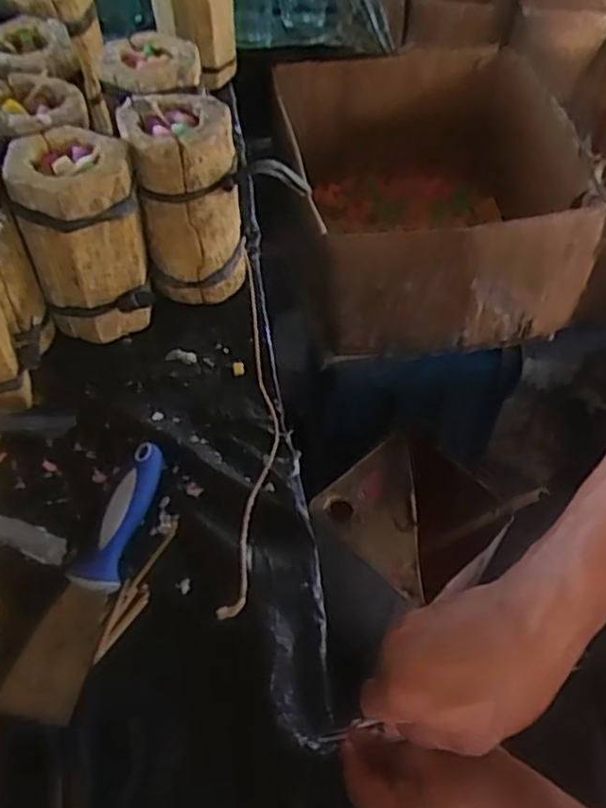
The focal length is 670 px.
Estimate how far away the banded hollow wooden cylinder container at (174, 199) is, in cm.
61.1
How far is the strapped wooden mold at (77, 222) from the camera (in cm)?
57.5
